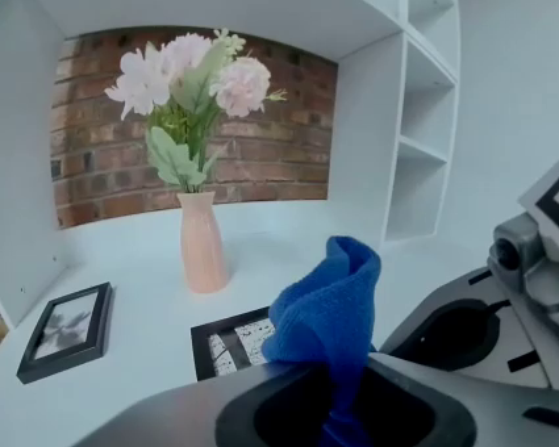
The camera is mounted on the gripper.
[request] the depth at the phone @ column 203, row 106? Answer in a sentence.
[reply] No phone in view, so I can't say.
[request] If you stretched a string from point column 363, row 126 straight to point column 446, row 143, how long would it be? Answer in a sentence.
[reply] It's about 28.0 cm.
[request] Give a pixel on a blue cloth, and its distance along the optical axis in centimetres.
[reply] column 336, row 318, 7.4 cm
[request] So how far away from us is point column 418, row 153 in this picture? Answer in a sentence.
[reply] The camera is 42.7 cm from point column 418, row 153.
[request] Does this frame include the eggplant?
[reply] Nope.
